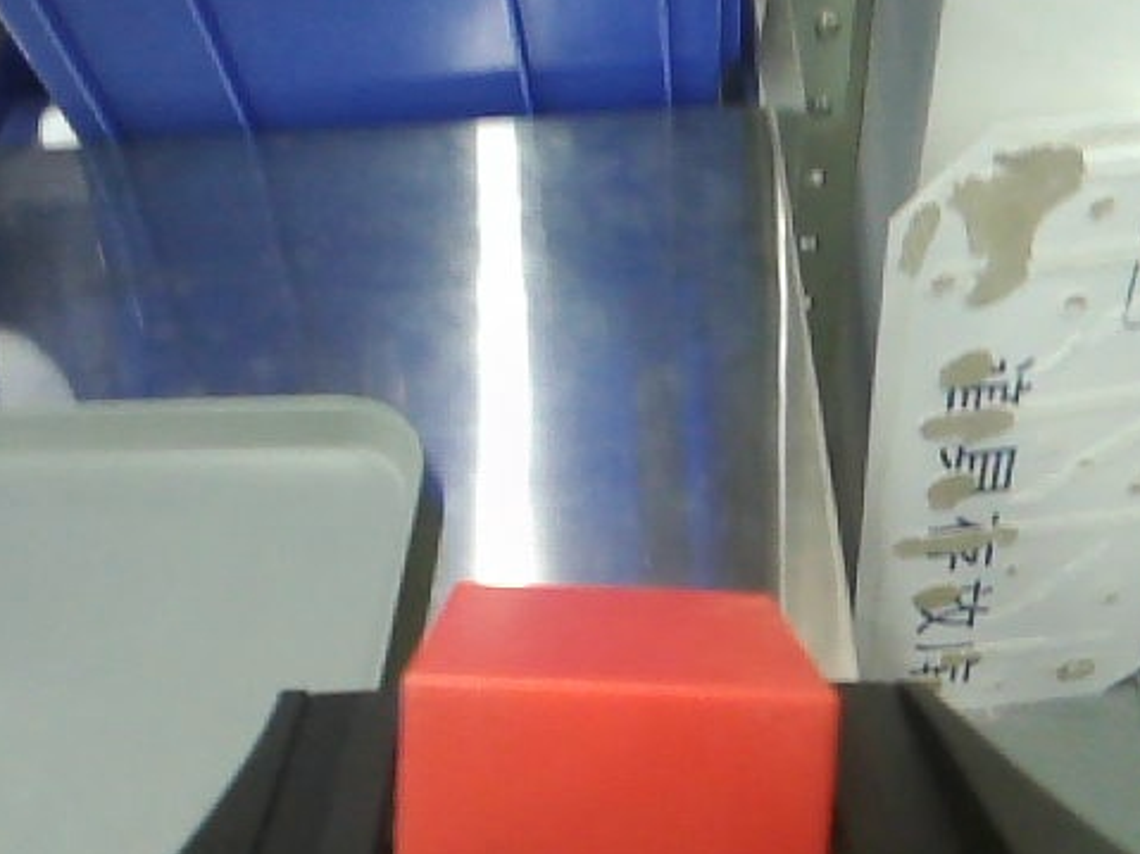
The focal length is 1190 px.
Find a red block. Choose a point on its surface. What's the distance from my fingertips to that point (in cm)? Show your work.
Where the fingertips would meet: pixel (603, 748), depth ~ 12.0 cm
Red block: pixel (615, 821), depth ~ 8.6 cm
Ahead = object depth - fingertip depth = 8.6 - 12.0 = -3.4 cm
Right of the fingertips ~ 0.1 cm
Down from the fingertips ~ -0.3 cm
Straight-line distance = sqrt(ahead**2 + right**2 + down**2) = sqrt((-3.4)**2 + 0.1**2 + (-0.3)**2) = 3.4 cm
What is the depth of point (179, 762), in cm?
32.3
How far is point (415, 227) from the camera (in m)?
0.489
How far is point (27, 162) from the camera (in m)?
0.547
